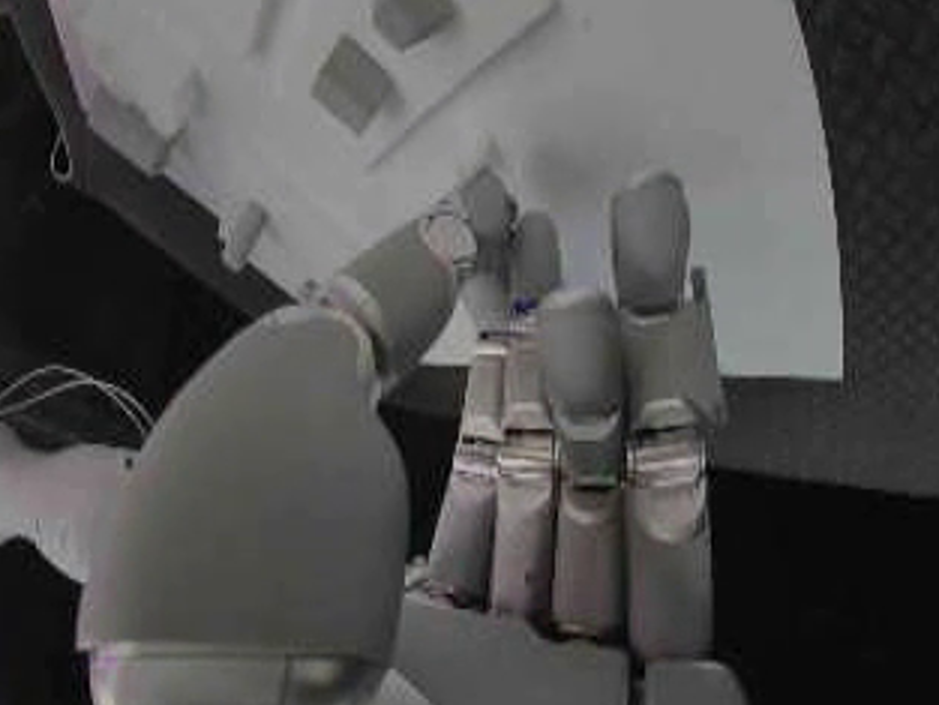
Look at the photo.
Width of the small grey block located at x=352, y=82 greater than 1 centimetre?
Yes
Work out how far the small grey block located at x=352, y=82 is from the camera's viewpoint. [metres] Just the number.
0.115
